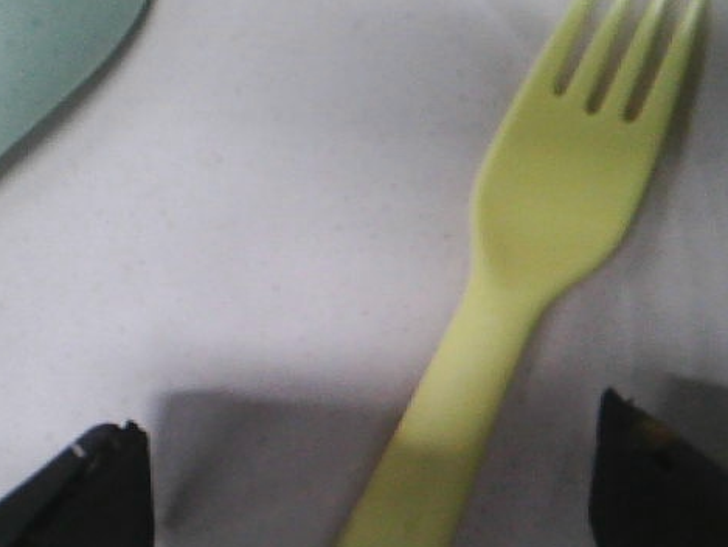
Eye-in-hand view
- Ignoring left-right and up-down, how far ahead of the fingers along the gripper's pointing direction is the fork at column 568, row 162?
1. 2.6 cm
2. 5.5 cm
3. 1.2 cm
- 1.
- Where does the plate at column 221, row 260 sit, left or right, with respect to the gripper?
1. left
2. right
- 1.
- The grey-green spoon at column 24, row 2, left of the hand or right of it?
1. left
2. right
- 1.
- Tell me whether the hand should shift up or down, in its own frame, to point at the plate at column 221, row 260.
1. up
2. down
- 1.
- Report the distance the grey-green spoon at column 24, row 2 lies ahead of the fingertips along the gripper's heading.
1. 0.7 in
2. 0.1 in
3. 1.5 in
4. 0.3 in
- 3.
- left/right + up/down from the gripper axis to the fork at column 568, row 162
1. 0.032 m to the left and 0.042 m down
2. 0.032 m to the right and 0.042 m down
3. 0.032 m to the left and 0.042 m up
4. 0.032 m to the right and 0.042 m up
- 4.
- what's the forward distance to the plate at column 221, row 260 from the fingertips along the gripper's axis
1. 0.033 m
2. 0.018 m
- 1.
